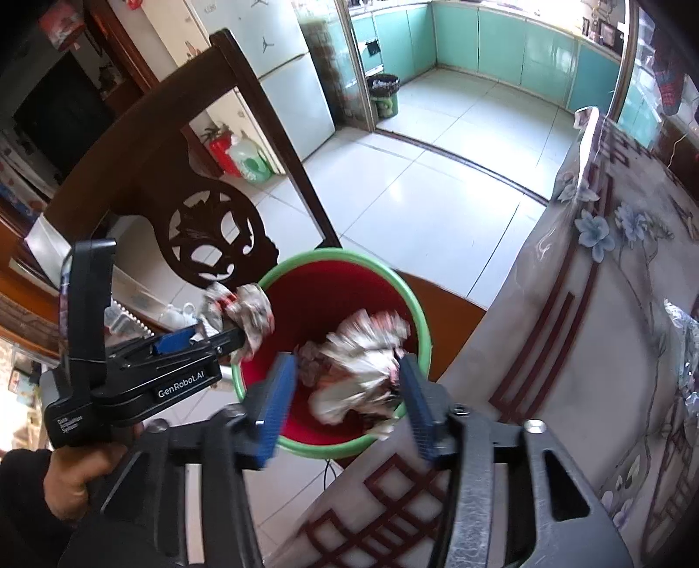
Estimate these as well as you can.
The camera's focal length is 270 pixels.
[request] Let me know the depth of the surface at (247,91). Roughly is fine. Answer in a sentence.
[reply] Along the camera's viewing axis, the surface at (247,91) is 0.3 metres out.
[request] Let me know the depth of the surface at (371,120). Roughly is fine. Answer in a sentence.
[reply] Along the camera's viewing axis, the surface at (371,120) is 1.4 metres out.
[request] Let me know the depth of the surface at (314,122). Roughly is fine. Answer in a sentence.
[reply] Along the camera's viewing axis, the surface at (314,122) is 1.4 metres out.
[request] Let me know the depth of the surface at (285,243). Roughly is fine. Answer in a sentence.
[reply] Along the camera's viewing axis, the surface at (285,243) is 1.2 metres out.
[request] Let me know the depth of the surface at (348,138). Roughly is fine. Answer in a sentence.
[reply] Along the camera's viewing axis, the surface at (348,138) is 1.5 metres out.
